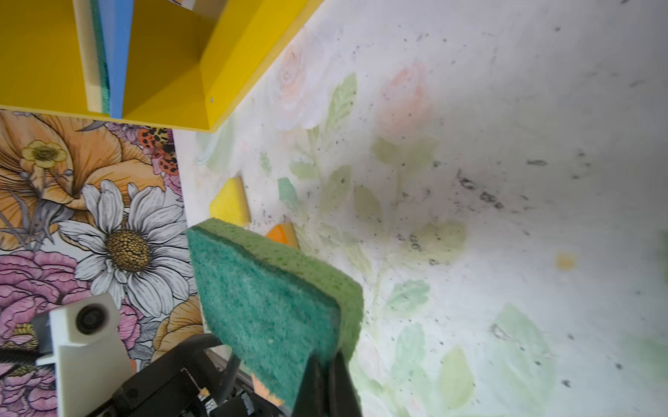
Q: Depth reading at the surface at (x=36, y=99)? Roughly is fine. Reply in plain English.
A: I'd estimate 0.30m.
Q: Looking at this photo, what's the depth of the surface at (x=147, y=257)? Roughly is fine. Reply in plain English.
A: Roughly 0.61m.
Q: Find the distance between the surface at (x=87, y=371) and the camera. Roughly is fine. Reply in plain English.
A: Around 0.18m.
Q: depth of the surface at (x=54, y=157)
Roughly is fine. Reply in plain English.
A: It's roughly 0.54m from the lens.
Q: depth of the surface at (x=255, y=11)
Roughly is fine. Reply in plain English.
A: Somewhere near 0.29m.
